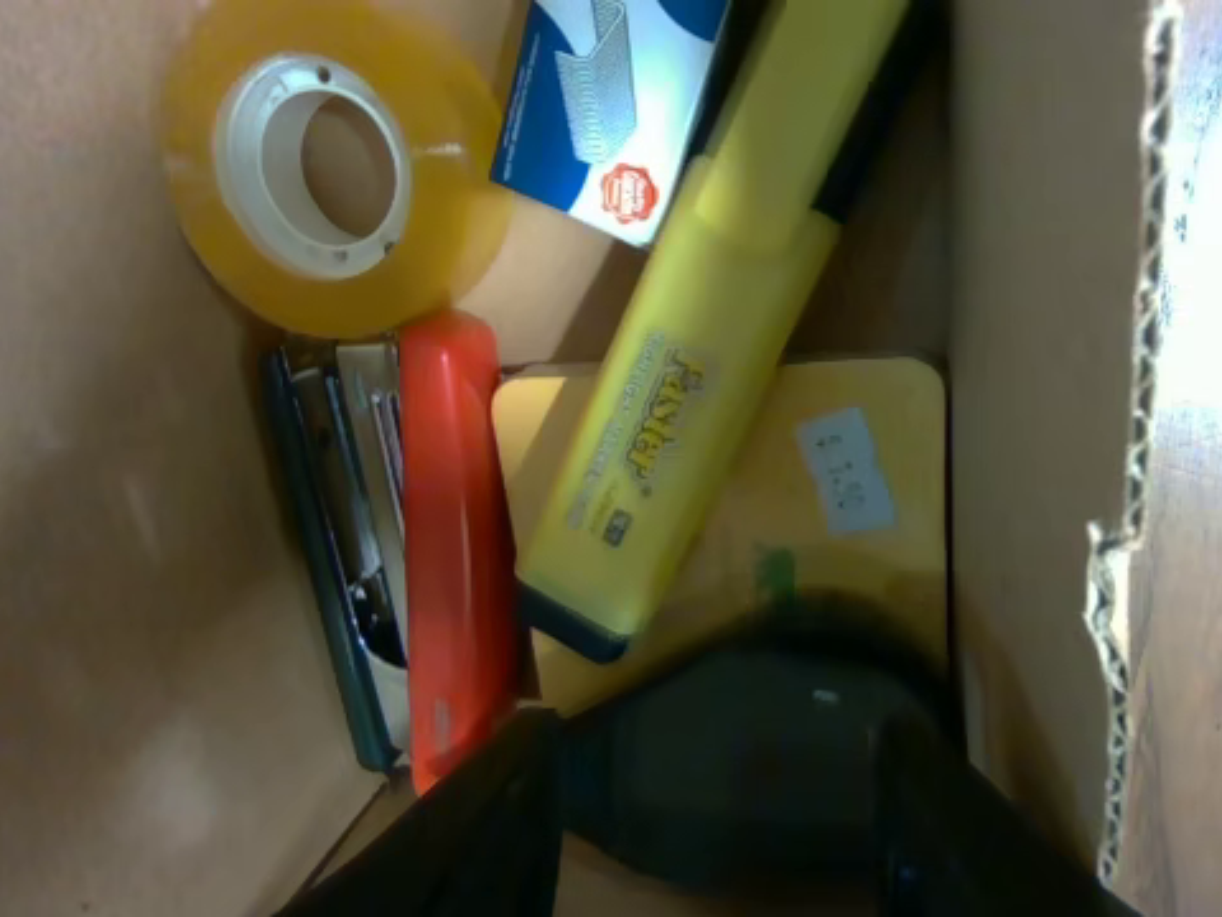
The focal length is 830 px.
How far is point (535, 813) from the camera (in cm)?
8.4
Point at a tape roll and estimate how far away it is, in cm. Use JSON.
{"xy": [283, 59], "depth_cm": 13.1}
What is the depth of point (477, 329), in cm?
14.9
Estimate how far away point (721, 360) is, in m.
0.129
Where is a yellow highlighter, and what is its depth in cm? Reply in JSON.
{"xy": [747, 240], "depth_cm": 12.5}
